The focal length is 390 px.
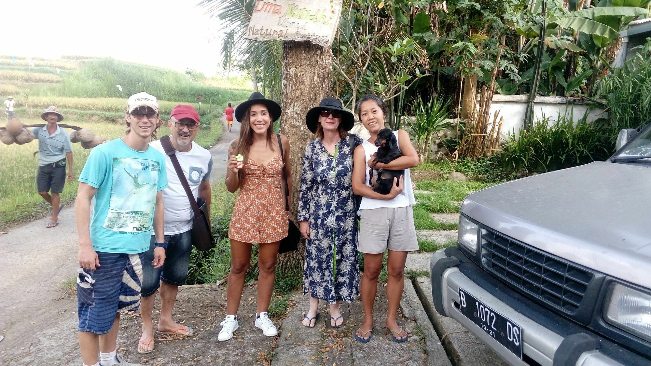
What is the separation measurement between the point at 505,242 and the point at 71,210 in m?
5.11

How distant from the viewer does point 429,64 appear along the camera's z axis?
8.74m

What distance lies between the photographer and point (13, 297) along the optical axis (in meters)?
4.10

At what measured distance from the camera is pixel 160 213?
8.73ft

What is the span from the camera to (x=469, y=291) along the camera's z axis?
2.15 meters

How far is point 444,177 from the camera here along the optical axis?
8289mm

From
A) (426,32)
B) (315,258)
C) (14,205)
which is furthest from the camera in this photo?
(426,32)

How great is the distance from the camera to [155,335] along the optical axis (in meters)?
3.13

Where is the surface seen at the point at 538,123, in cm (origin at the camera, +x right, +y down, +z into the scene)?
(470, -131, 860)

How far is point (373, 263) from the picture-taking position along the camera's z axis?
9.53 feet

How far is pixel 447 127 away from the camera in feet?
29.9

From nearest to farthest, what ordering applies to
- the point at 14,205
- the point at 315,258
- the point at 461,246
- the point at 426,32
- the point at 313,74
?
the point at 461,246
the point at 315,258
the point at 313,74
the point at 14,205
the point at 426,32

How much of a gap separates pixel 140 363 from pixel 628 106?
30.2 feet

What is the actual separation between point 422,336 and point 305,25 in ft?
8.98

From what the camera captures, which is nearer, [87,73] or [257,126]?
[257,126]

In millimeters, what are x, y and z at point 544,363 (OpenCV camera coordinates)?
(925, 763, 1649)

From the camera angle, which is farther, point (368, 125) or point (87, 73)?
point (87, 73)

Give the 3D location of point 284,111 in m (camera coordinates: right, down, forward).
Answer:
(-0.40, -0.70, 3.84)

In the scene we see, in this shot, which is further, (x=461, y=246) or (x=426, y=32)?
(x=426, y=32)

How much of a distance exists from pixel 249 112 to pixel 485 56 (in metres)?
6.97

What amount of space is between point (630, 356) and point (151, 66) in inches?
213

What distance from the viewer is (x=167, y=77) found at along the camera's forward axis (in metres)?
5.05

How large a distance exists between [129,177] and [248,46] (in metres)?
3.97
